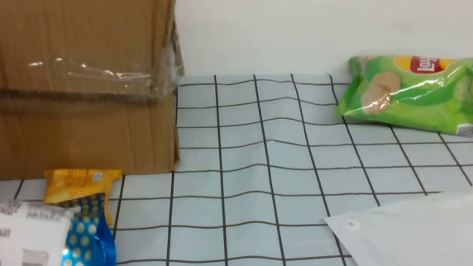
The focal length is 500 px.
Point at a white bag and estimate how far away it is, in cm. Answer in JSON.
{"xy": [427, 244], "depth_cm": 44.4}
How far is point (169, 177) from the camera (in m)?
0.497
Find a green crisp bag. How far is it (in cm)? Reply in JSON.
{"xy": [418, 90], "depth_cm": 54.5}
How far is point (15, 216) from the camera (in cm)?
35.4
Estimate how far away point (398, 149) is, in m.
0.550
